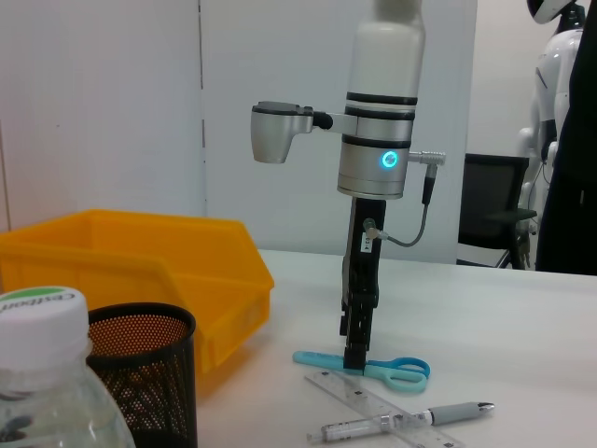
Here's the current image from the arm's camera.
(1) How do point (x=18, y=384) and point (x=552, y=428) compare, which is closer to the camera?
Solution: Point (x=18, y=384).
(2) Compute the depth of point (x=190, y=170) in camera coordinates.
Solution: 33.8 inches.
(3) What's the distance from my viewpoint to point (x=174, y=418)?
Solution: 13.5 inches.
